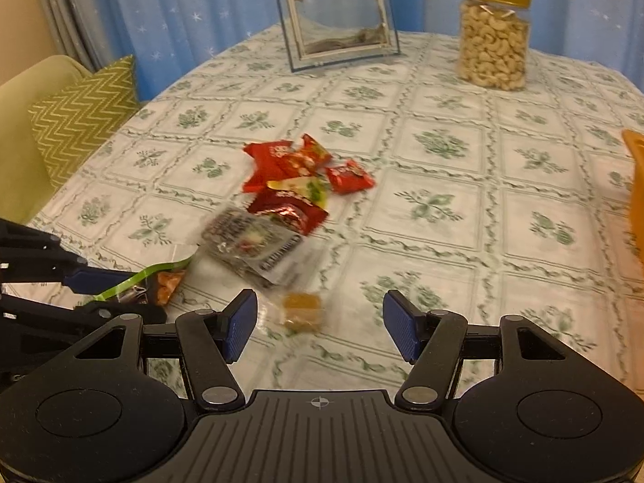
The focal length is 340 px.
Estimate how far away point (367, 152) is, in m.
0.306
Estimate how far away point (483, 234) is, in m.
0.221
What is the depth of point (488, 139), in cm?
30.0
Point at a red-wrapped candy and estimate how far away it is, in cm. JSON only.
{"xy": [349, 178], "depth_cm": 26.2}
